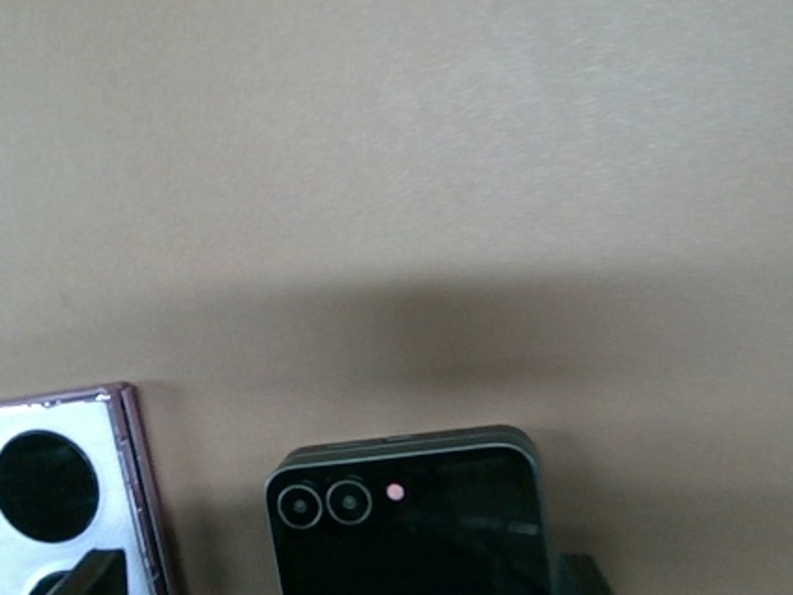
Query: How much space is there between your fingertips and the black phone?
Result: 2.8 cm
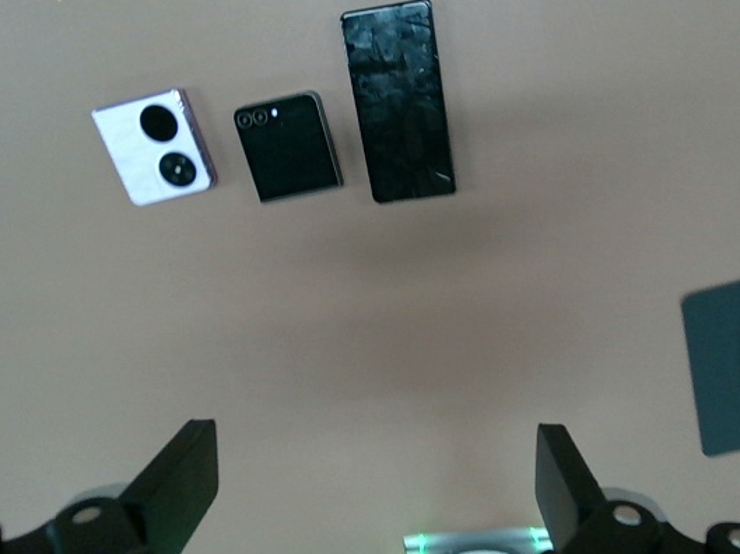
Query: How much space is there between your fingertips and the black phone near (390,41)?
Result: 33.0 cm
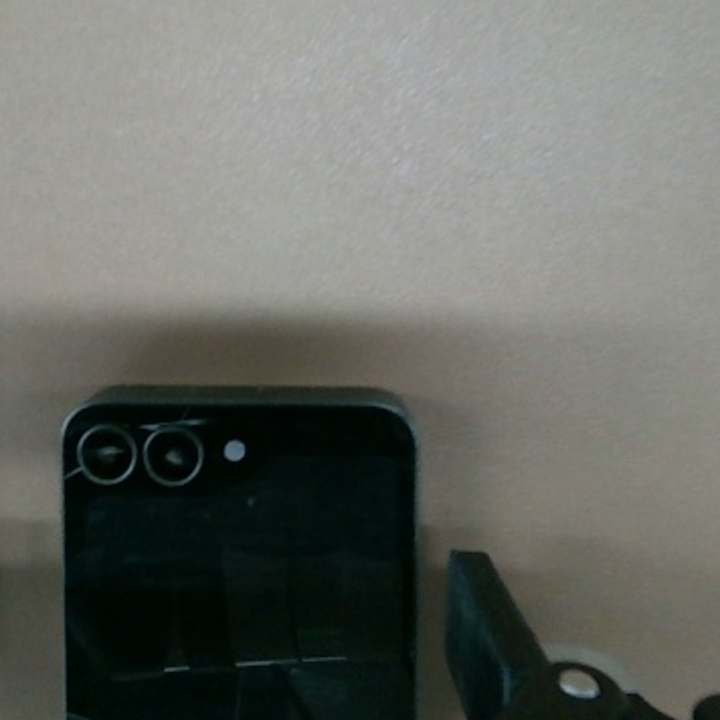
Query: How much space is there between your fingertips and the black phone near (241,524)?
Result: 1.6 cm
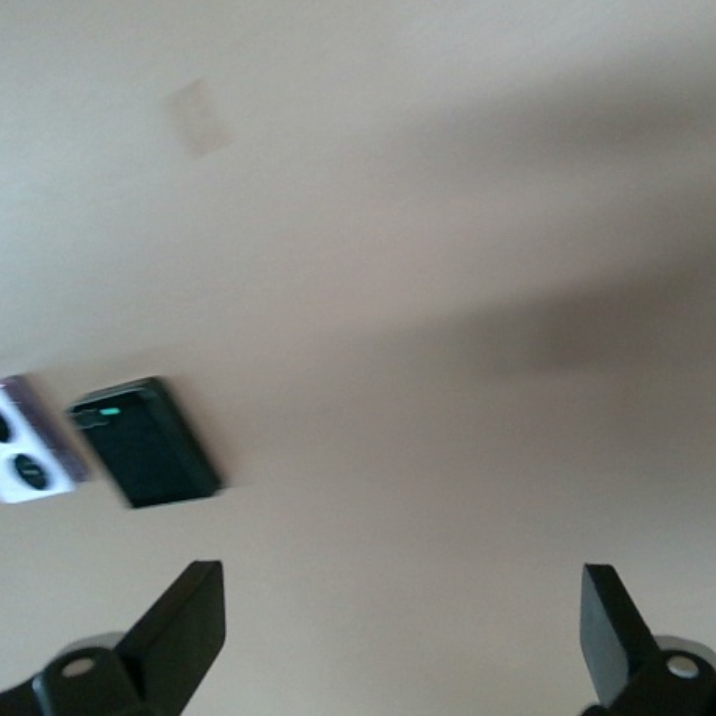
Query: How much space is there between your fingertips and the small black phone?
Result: 27.2 cm
